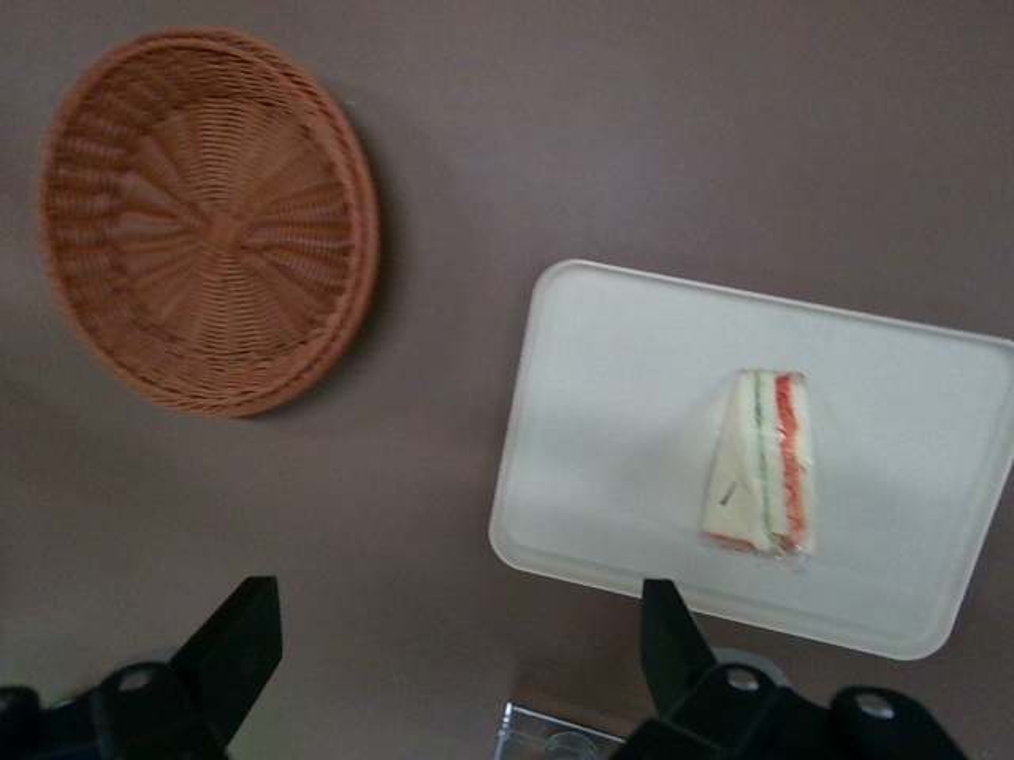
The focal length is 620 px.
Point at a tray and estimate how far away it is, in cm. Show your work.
Location: (636, 355)
Endpoints: (727, 618), (787, 302)
Size in pixels = sqrt((787 - 727)^2 + (618 - 302)^2) = 322 px
Actual size: about 26.5 cm
Distance = focal length * actual size / size in pixels = 620 * 26.5 / 322 = 51.0 cm
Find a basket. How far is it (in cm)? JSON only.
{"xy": [209, 201], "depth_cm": 51.1}
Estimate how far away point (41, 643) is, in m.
0.632
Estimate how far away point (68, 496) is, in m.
0.598
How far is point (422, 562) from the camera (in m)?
0.553
